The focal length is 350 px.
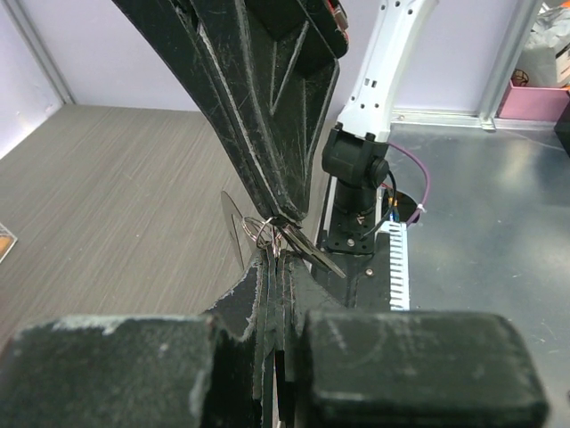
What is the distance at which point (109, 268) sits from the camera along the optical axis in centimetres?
52.8

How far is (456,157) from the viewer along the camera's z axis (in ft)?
2.125

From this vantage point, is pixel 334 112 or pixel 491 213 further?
pixel 334 112

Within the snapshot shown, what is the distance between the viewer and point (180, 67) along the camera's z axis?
116mm

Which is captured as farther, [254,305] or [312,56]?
[312,56]

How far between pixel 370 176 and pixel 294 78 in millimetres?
346

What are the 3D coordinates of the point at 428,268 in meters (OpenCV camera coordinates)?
(0.202, 0.074, 0.491)

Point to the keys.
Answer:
[309, 251]

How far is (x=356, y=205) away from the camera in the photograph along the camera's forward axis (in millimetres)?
538

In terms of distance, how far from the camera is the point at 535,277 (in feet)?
1.542

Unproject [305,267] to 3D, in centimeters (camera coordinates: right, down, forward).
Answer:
(0.7, 1.7, 11.6)

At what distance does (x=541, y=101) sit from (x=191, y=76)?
0.776 meters

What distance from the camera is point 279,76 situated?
128mm

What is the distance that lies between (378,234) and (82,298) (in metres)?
0.444

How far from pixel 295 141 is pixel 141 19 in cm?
6.6

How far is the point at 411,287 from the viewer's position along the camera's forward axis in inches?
18.62

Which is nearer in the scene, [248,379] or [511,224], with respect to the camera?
[248,379]

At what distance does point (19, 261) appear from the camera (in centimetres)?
54.8
